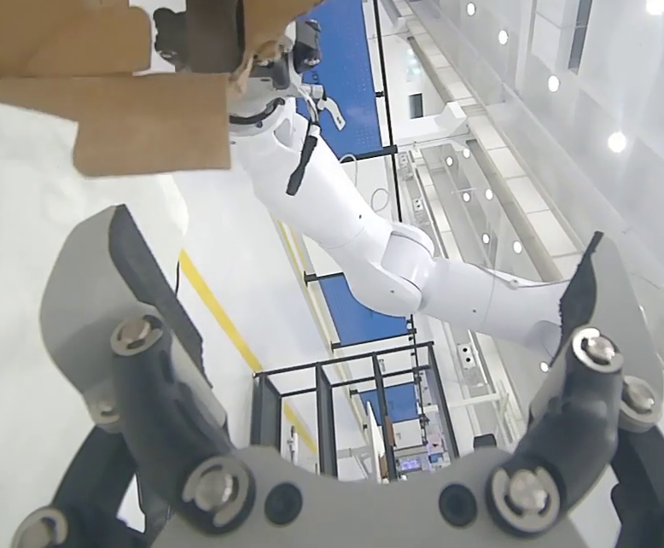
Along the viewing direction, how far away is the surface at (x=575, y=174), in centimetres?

503.0 centimetres

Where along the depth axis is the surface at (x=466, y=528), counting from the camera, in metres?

0.059 metres

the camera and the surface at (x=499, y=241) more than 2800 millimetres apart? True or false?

True

